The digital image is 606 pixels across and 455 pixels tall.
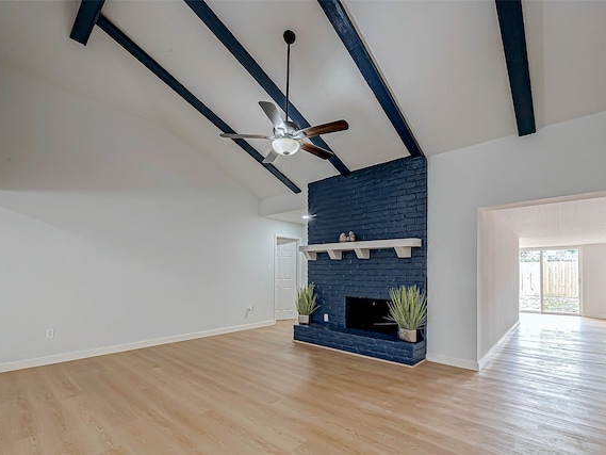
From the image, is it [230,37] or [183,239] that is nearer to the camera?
[230,37]

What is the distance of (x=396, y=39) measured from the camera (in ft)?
10.8

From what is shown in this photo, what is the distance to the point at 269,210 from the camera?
7128mm

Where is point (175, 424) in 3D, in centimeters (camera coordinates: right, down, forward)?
(-105, 163, 281)

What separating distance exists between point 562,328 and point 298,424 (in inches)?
278

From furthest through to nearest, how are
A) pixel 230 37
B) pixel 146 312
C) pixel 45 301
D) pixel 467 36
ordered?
pixel 146 312 > pixel 45 301 > pixel 230 37 > pixel 467 36

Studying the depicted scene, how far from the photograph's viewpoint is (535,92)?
329 centimetres

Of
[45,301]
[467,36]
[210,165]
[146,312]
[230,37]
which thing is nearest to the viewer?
[467,36]

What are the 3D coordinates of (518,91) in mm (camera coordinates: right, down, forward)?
(2138, -1353, 3216)

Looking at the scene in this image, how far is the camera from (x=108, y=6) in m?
3.70

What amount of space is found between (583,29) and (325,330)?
183 inches

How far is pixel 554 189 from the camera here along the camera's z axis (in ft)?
11.6

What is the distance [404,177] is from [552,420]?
127 inches

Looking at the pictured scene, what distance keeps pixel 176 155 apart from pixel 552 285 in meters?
10.9

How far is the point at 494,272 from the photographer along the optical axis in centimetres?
519

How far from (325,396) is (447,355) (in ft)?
6.45

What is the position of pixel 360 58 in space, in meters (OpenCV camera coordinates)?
(0.61, -1.78, 3.48)

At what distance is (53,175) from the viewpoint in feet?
15.6

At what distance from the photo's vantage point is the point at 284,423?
2.77 m

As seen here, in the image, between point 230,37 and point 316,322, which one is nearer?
point 230,37

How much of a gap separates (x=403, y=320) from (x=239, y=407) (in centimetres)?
242

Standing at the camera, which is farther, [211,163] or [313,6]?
[211,163]

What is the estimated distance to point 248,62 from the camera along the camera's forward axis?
404 centimetres
